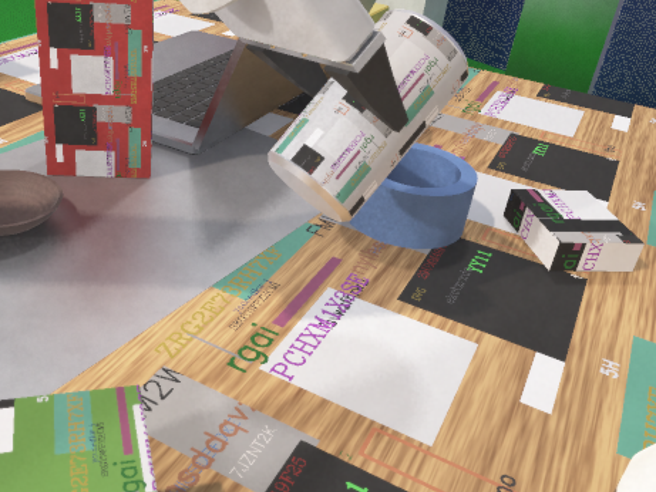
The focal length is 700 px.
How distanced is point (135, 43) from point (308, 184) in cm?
23.4

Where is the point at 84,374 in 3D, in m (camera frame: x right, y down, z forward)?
(-0.141, 0.075, 0.395)

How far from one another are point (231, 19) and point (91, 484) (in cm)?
27.3

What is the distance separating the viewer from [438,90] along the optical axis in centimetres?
42.2

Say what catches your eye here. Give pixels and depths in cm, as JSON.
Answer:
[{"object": "can", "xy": [355, 138], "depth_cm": 40.6}]

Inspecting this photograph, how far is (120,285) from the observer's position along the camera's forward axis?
47.2cm

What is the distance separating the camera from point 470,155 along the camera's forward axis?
74.8 centimetres

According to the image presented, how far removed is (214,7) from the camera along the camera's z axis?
0.339 meters

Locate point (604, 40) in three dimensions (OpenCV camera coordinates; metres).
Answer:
(0.659, -0.497, 1.772)

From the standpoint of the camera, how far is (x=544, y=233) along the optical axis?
576 mm

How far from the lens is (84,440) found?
0.263 meters

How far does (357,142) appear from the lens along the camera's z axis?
0.407 meters

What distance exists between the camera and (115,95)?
56.3cm
